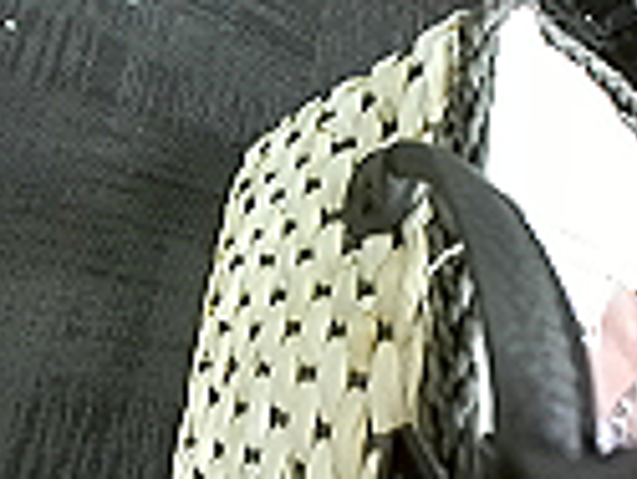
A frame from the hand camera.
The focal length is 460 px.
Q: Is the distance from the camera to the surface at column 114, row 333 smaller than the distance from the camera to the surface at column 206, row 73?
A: yep
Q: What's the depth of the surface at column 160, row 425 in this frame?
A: Depth: 20.4 inches.
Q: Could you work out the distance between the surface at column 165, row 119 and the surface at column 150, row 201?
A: That's roughly 4.2 inches.
